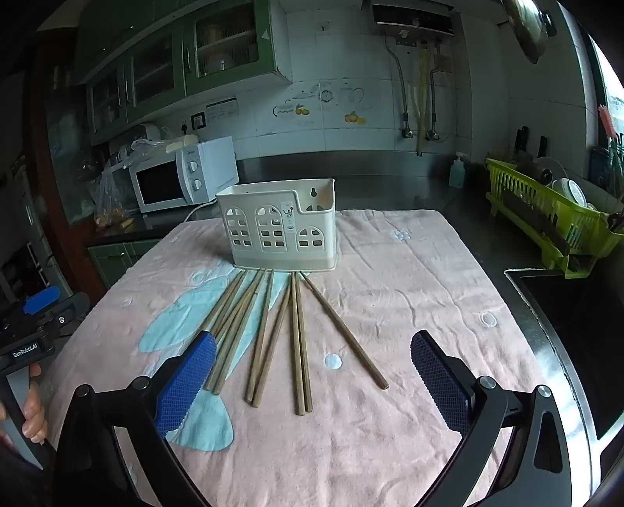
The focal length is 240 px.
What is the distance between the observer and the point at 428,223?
1.734 feet

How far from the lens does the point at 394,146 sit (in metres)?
0.985

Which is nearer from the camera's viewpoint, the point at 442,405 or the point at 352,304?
the point at 442,405

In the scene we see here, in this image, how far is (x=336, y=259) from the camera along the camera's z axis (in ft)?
1.418

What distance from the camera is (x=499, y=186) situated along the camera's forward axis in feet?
1.762

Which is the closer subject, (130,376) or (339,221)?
(130,376)

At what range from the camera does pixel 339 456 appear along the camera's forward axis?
16.5 cm

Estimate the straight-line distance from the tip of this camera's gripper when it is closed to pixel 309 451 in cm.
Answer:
14.0

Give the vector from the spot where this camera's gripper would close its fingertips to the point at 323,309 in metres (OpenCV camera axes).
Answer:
(0.016, 0.024, 0.200)

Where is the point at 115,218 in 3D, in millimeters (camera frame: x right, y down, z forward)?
(-1001, -242, 910)

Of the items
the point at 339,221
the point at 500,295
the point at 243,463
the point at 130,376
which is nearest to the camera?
the point at 243,463

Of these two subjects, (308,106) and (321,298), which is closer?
(321,298)

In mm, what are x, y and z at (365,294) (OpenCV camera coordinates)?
(78, 42, 340)

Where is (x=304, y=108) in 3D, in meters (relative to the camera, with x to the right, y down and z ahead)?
(-0.032, -0.722, 0.937)

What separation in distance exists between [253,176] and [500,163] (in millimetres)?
1072

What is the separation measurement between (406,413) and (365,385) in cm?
5.5

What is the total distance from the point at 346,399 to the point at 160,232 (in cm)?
84.3

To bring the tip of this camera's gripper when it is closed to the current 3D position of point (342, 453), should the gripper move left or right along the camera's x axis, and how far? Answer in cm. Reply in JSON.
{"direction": "right", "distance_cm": 2.7}

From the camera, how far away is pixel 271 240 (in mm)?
388

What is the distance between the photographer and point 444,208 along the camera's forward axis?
0.662 metres

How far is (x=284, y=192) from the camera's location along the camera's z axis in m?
0.337

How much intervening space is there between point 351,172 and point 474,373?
1.025 metres

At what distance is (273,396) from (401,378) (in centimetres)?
13.8

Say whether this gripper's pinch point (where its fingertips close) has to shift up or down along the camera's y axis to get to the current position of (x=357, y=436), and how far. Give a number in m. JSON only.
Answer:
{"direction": "down", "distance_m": 0.123}

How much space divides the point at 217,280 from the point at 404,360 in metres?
0.330

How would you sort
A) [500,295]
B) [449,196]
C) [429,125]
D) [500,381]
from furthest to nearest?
[429,125] → [449,196] → [500,295] → [500,381]

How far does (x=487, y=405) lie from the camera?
0.049 meters
